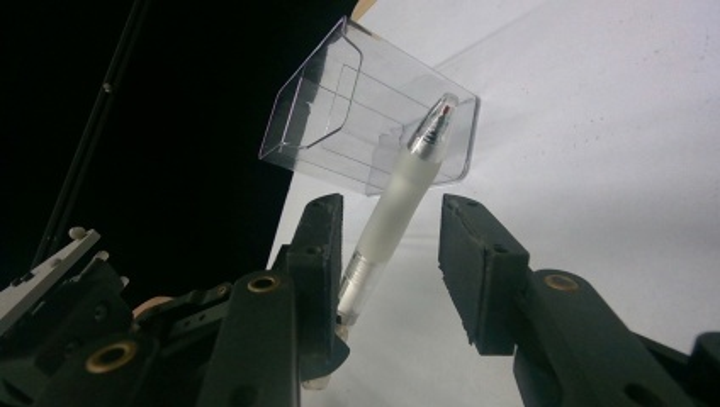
Out of the point at (489,44) and the point at (228,138), which is closer in?
Answer:
point at (489,44)
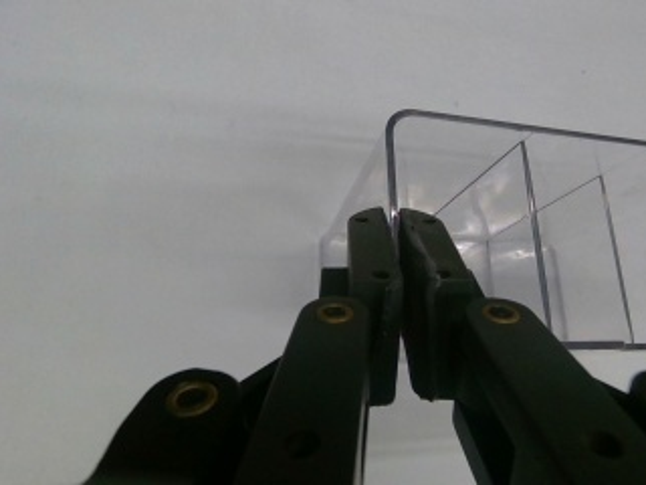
Out of the point at (352,302) and the point at (89,433), which is closer in?
Answer:
point at (352,302)
